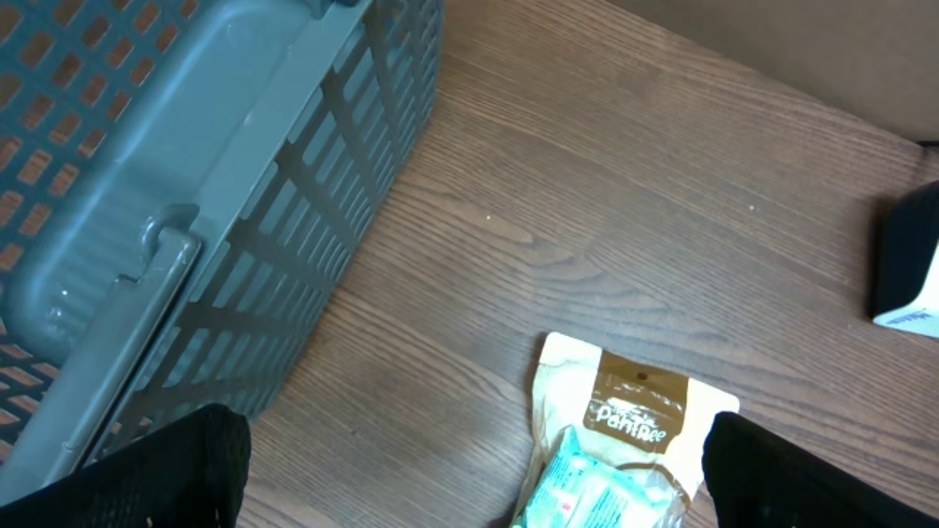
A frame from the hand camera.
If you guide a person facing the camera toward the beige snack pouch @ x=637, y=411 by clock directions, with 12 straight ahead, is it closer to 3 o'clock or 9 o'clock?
9 o'clock
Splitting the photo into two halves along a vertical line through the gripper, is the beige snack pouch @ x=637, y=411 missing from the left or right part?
Left
